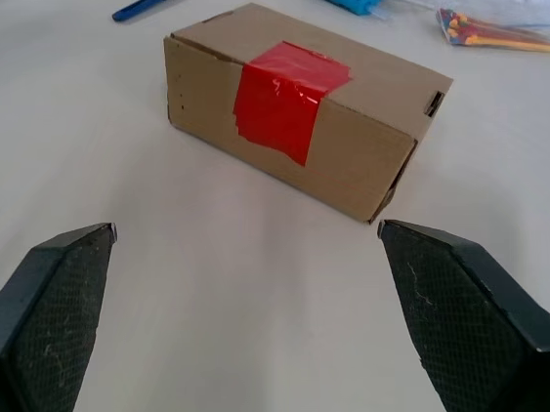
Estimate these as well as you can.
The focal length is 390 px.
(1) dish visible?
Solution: no
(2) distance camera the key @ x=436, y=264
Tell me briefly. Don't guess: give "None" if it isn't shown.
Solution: None
(3) Before I go further, how long is the box @ x=317, y=127? Tell me briefly. Don't guess: give "None" if it isn't shown.
Solution: The estimated length of the box @ x=317, y=127 is 14.9 cm.
